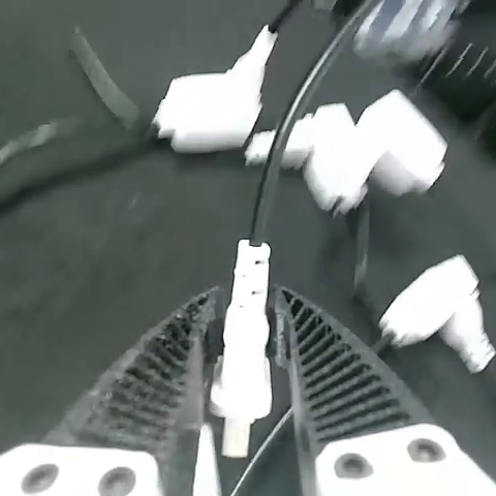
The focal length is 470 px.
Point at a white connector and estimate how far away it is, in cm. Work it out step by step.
Location: (441, 302)
Edge pixels: (398, 346), (480, 307)
Size in the image = √((480 - 398)² + (346 - 307)²) = 91 px
Physical size ≈ 5.1 cm
Depth = focal length · physical size / size in the image = 470 · 5.1 / 91 = 26.3 cm
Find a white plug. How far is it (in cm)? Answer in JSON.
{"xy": [207, 113], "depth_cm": 26.0}
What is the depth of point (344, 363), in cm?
10.3
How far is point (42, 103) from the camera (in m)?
0.246
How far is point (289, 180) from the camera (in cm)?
28.8
